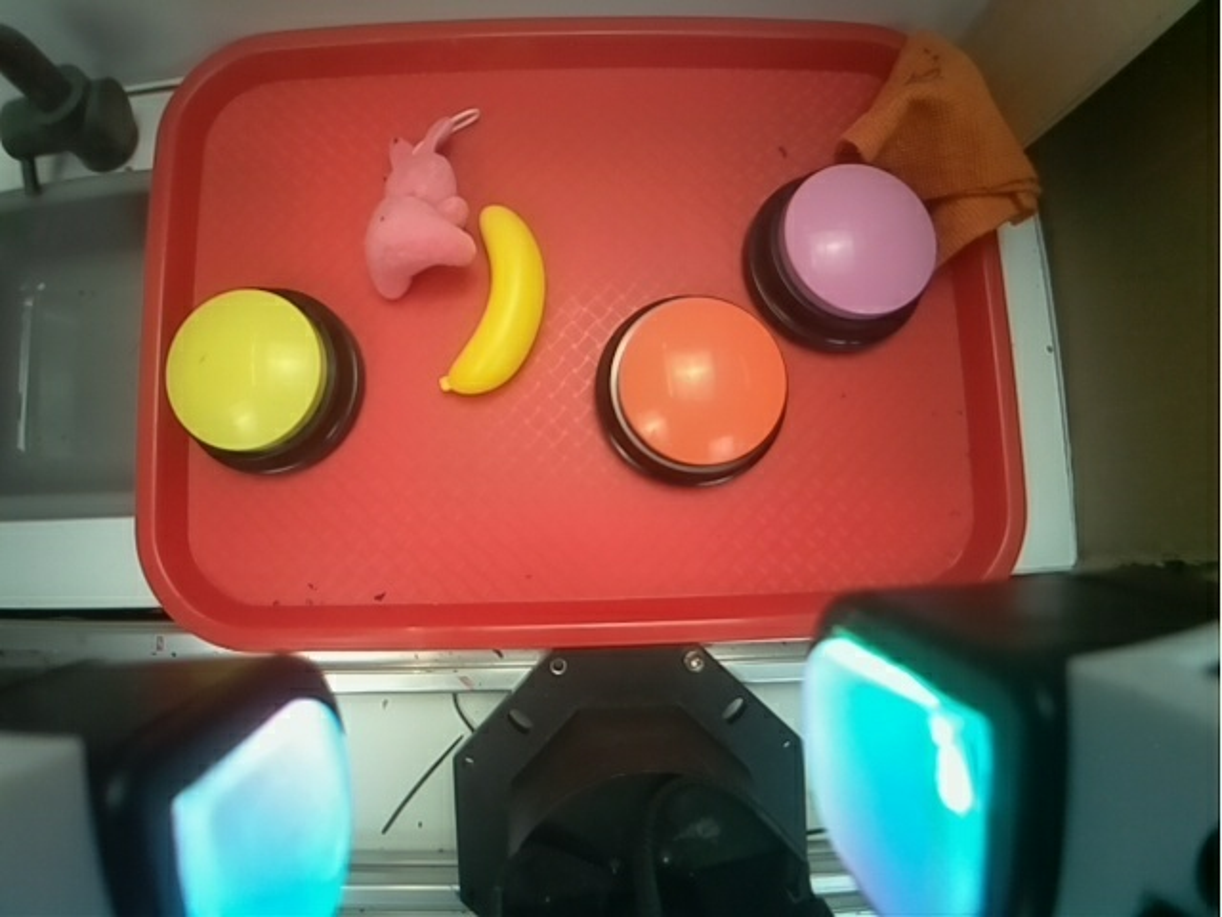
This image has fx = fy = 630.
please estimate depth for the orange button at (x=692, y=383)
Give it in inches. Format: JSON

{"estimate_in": 10.3}

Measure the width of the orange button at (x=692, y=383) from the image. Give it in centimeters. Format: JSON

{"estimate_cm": 8.1}

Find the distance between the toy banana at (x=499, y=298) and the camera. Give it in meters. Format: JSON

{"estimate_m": 0.280}

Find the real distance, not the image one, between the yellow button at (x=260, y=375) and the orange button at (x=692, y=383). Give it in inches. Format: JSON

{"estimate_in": 7.1}

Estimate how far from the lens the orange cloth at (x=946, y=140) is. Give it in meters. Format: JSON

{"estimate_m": 0.262}

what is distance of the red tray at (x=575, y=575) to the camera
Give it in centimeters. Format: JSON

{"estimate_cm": 28.9}

